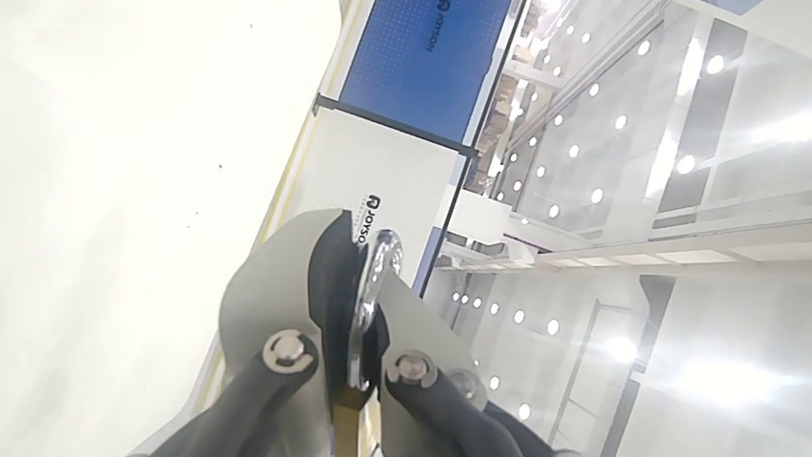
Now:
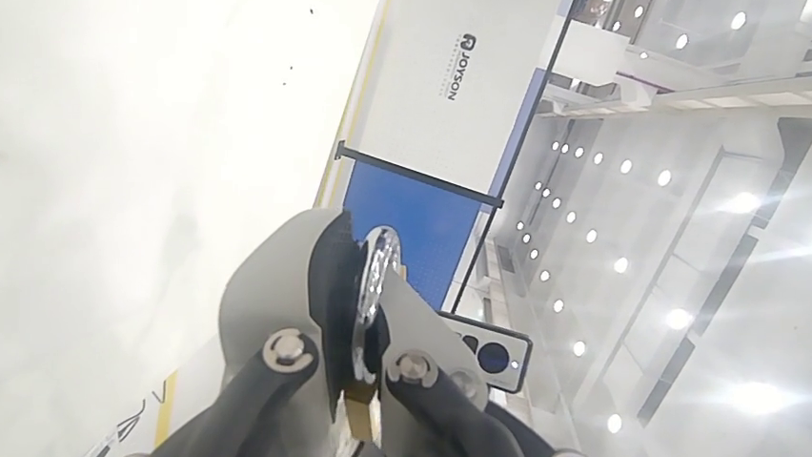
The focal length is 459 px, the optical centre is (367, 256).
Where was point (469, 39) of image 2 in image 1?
[374, 199]
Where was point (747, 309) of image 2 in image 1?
[641, 451]
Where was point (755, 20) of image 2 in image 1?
[610, 196]
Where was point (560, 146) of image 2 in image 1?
[460, 297]
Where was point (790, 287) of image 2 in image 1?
[675, 428]
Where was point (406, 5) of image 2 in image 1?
[319, 167]
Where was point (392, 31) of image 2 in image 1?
[305, 189]
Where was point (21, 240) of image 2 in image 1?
out of view
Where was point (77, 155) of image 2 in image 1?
out of view
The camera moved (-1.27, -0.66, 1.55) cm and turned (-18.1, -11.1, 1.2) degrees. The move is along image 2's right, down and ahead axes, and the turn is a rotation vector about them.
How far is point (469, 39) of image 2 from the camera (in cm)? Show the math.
Match in image 1: (374, 199)
Lens distortion: small
Corrected for the turn = (374, 199) rotated by (18.1, 11.1, -1.2) degrees = (467, 35)
Disparity in y = 35 − 39 = -4 px, too small to triangulate
Depth ≈ 278.9 cm
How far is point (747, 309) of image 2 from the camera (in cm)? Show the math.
Match in image 1: (641, 451)
Lens distortion: too large to triangulate
Depth ≈ 364.3 cm
